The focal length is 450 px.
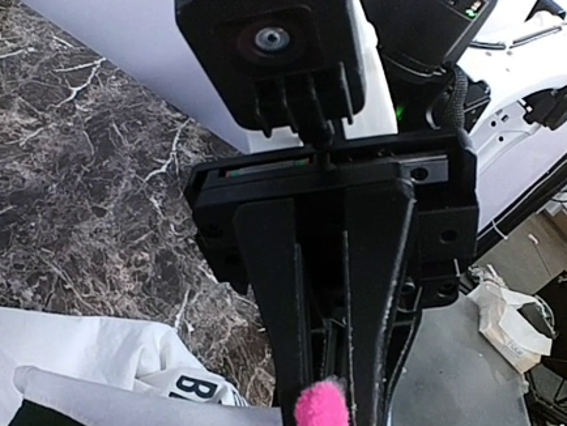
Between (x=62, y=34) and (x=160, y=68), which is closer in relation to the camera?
(x=62, y=34)

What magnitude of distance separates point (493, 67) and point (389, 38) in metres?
0.153

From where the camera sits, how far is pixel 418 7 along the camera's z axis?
0.557 ft

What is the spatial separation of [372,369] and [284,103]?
0.075 metres

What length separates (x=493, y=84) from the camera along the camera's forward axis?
0.931 feet

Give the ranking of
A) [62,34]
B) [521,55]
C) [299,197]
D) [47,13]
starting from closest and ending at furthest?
1. [299,197]
2. [521,55]
3. [62,34]
4. [47,13]

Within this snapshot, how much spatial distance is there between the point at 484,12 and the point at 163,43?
639 mm

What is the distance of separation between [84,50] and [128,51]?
0.327 feet

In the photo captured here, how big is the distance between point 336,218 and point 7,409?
0.910 ft

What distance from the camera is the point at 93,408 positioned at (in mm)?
145

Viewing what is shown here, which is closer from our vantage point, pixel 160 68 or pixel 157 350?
pixel 157 350

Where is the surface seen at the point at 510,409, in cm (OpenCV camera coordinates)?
(40.2, 34.8, 67.4)

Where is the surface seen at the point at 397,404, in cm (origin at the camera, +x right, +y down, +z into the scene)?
(14.2, 24.0, 51.5)

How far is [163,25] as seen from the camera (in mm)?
686

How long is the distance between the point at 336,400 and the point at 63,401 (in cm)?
11.4

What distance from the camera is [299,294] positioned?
0.121 meters

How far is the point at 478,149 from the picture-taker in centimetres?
45.8

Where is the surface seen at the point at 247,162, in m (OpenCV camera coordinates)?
(-0.013, -0.018, 0.160)

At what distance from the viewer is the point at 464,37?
0.179 meters

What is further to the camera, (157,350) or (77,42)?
(77,42)

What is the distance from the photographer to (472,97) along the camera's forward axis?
10.37 inches

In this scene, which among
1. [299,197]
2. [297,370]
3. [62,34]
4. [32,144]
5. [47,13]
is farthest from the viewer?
[47,13]

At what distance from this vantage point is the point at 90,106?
1.807ft
